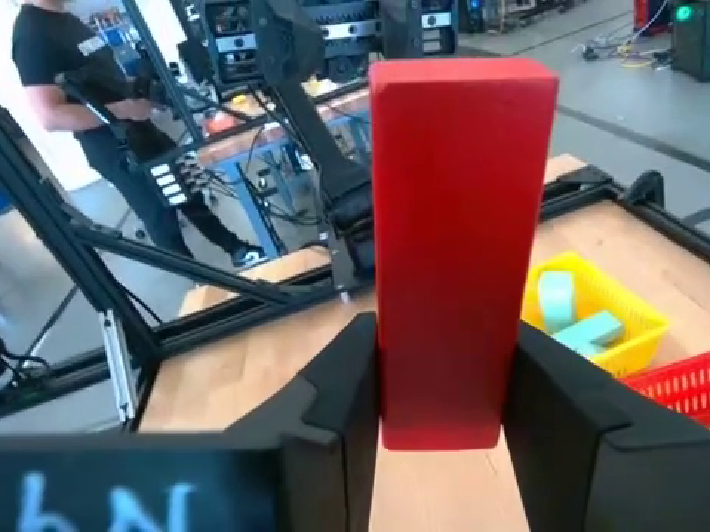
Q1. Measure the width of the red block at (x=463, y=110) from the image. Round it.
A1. roughly 1 inch

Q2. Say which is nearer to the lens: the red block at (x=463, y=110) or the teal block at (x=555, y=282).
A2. Pretty sure it's the red block.

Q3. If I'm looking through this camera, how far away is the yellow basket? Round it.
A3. The yellow basket sits about 20 inches away.

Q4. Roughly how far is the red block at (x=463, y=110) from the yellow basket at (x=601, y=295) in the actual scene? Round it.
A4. They're about 19 inches apart.

